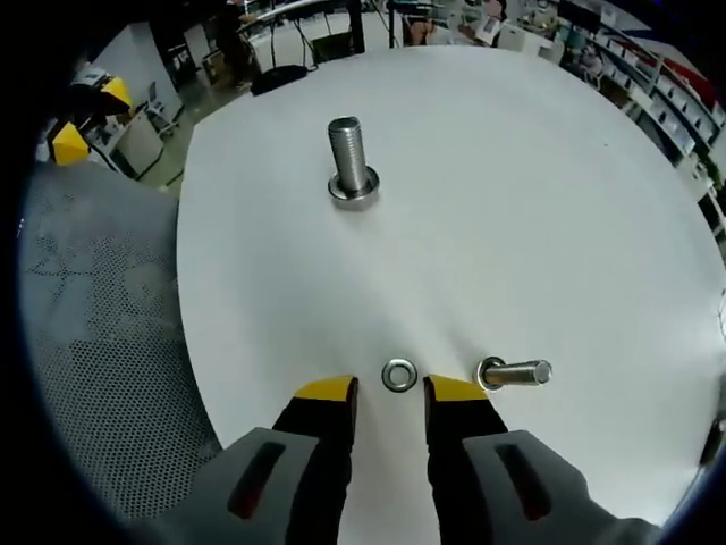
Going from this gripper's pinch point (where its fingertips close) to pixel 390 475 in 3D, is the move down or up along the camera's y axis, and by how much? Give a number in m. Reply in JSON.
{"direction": "down", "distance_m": 0.061}

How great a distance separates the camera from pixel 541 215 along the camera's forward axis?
0.168 m

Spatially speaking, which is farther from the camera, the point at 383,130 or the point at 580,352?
the point at 383,130

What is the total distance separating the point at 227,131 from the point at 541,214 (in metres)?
0.418

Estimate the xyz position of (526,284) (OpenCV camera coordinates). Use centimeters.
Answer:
(10.0, 0.8, 14.5)

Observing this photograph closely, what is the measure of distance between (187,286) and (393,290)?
0.176m

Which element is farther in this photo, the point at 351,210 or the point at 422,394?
the point at 351,210

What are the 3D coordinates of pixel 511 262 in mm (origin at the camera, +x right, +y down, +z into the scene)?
(91, -7, 152)

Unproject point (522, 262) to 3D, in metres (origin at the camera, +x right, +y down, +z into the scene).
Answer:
(0.100, -0.007, 0.151)

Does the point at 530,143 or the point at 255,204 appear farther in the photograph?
the point at 530,143

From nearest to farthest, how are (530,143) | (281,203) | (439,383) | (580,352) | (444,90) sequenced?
(439,383) → (580,352) → (281,203) → (530,143) → (444,90)

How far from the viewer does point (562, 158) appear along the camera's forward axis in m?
0.202

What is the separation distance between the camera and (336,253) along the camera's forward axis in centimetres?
16.1

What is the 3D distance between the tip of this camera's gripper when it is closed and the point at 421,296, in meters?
0.046

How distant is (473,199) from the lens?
0.576 feet

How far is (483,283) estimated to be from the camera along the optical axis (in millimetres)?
147

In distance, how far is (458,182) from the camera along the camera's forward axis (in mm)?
183

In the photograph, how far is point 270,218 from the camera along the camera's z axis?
179mm

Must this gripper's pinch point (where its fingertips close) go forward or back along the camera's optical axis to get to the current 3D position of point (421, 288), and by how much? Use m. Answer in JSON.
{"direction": "forward", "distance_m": 0.020}

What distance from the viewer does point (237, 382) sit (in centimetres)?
12.7

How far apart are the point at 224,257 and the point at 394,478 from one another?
0.660 feet

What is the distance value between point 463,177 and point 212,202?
24.5 cm

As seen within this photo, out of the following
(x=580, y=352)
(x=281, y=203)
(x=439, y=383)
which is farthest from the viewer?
(x=281, y=203)

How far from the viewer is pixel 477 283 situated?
0.484 feet

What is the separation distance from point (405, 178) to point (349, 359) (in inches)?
5.64

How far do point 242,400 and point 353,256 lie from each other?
0.125 metres

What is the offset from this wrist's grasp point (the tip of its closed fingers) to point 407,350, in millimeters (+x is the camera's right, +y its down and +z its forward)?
(4, -11, 6)
